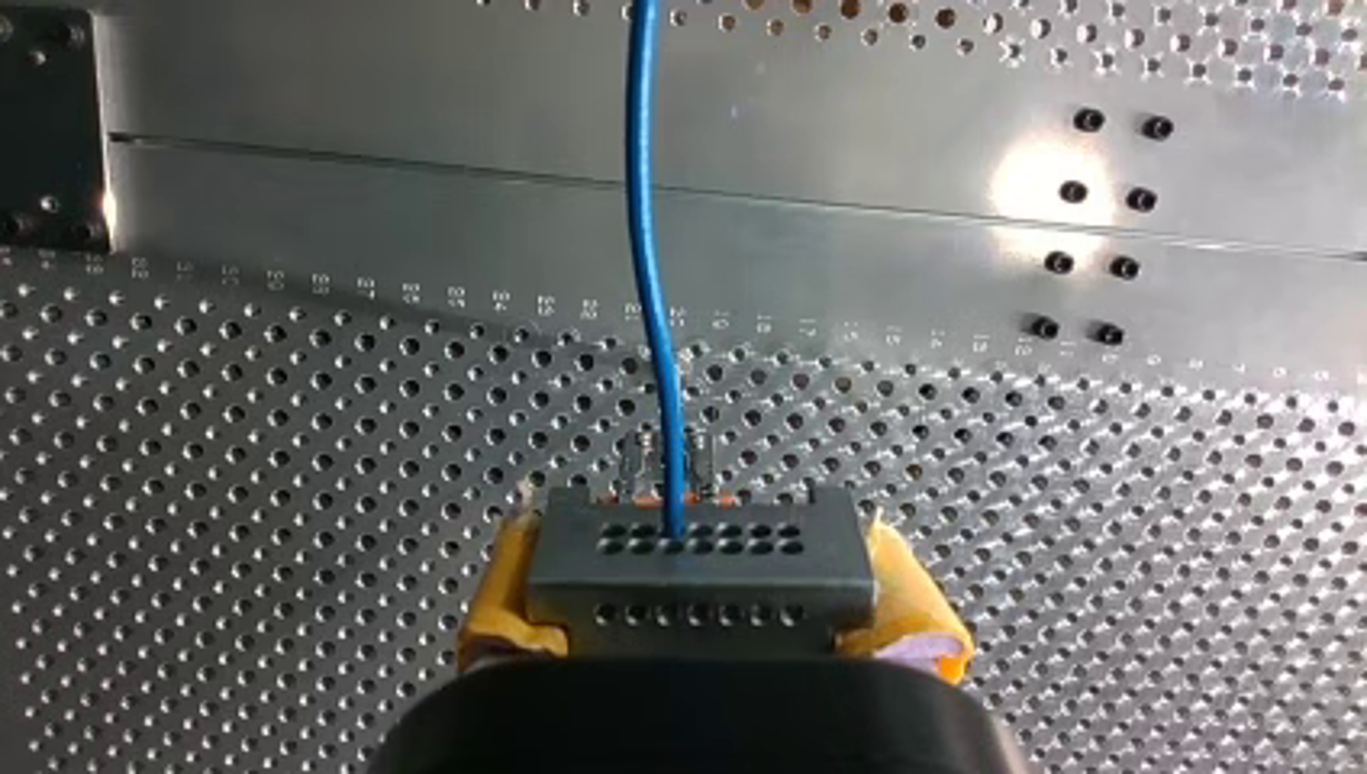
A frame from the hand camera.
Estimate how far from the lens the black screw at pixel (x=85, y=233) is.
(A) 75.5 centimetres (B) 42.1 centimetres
B
